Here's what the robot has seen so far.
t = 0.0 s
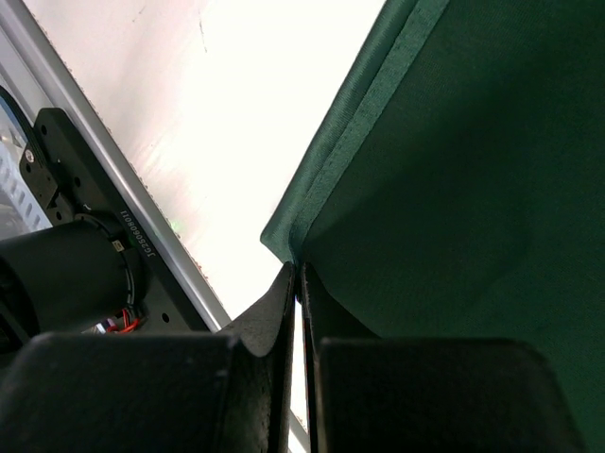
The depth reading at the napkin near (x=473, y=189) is 12 centimeters.
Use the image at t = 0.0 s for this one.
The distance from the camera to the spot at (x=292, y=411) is 8 centimeters.
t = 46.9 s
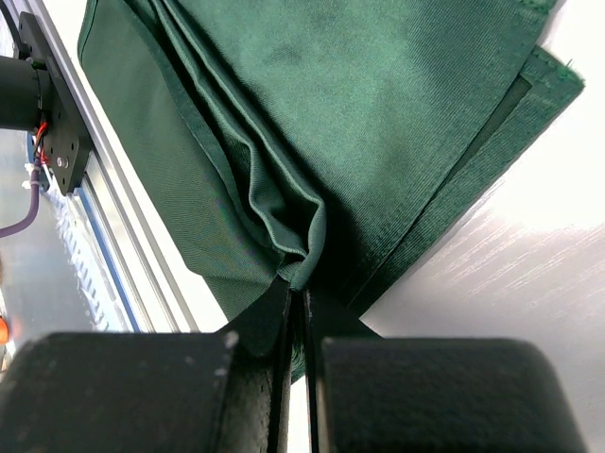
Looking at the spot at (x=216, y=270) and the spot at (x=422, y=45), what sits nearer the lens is the spot at (x=422, y=45).
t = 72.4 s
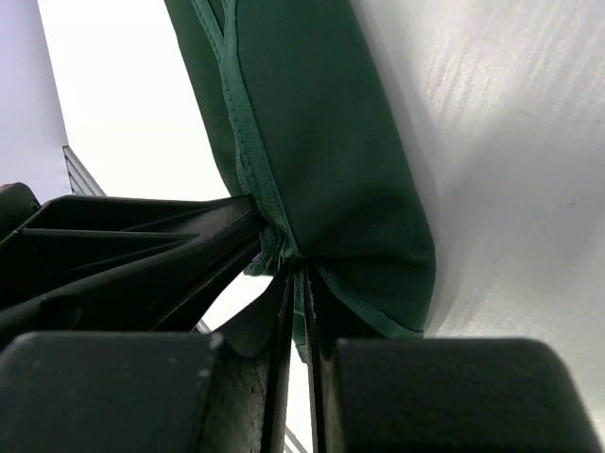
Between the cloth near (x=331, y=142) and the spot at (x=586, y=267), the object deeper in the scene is the cloth near (x=331, y=142).
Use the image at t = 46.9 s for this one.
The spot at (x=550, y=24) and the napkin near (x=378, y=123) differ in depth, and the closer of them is the spot at (x=550, y=24).
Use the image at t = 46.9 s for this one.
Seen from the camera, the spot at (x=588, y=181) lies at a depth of 9 centimeters.
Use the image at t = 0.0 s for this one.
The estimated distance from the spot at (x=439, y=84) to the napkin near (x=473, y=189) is 3 centimeters.
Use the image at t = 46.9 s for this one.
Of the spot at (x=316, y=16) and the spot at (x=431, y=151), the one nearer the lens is the spot at (x=431, y=151).
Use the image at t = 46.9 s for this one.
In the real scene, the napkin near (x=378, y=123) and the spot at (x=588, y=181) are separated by 6 centimeters, point to point.
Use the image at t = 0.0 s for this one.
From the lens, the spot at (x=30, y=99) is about 24 centimeters away.
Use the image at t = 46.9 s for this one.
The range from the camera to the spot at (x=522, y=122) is 10 centimeters.
